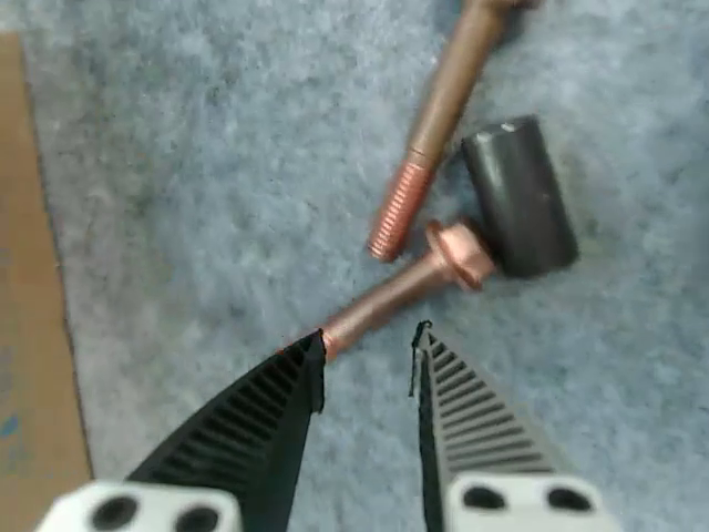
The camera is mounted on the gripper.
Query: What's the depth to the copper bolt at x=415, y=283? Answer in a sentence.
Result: I'd say 0.127 meters.
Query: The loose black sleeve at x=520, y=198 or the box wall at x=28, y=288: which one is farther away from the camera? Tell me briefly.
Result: The box wall, I'd say.
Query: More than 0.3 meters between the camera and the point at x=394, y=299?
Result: no
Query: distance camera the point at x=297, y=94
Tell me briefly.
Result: Roughly 0.127 meters from the viewpoint.
